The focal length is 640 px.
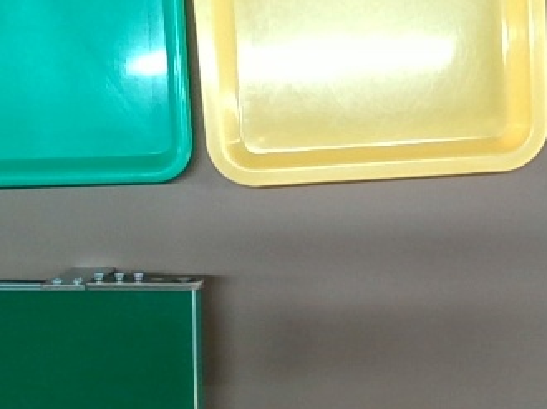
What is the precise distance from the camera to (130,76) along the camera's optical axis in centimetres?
52.9

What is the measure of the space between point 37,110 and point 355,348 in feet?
1.065

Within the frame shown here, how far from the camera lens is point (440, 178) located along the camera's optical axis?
1.672ft

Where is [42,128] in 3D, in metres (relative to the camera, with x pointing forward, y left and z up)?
(0.542, 0.185, 0.062)

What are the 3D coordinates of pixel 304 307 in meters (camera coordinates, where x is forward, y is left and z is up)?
(0.534, -0.027, -0.085)

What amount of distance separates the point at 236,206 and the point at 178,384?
145mm

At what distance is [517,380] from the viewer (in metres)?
0.521

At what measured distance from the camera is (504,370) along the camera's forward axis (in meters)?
0.521

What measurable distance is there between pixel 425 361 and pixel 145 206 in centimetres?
26.5

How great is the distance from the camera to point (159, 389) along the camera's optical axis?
48.7 cm

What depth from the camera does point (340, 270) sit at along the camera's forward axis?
0.527 metres

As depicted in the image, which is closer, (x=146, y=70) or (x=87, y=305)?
(x=87, y=305)

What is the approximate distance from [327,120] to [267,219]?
0.309 feet

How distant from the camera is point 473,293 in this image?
51.7 centimetres

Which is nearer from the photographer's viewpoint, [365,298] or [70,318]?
[70,318]

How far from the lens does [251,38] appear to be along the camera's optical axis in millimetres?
515

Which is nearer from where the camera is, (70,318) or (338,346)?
(70,318)

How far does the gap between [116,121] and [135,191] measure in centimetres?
5.8

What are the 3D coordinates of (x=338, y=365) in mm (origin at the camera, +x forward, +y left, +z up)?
(536, -56, -135)

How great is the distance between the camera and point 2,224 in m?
0.555

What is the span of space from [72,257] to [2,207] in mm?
69
